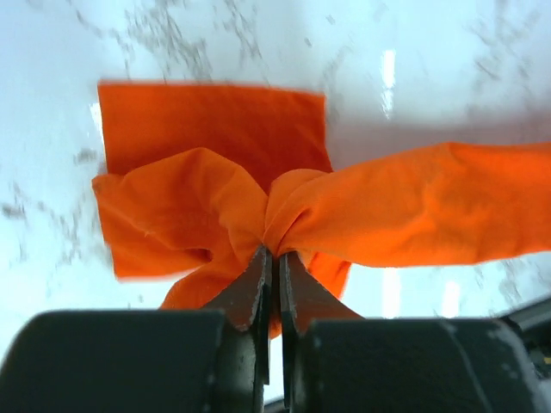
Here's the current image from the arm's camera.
Of the surface at (231, 358) and the surface at (69, 94), the one with the larger depth is the surface at (69, 94).
The camera sees the surface at (521, 32) at a depth of 0.287 metres.
In camera coordinates, the surface at (452, 126) has a depth of 0.305 metres.
The surface at (430, 283) is at a depth of 0.378 metres.
In this image, the surface at (478, 266) is behind the surface at (526, 226) by roughly 0.112 metres.
Between the surface at (521, 32) and the surface at (526, 226), the distance is 0.167 metres.
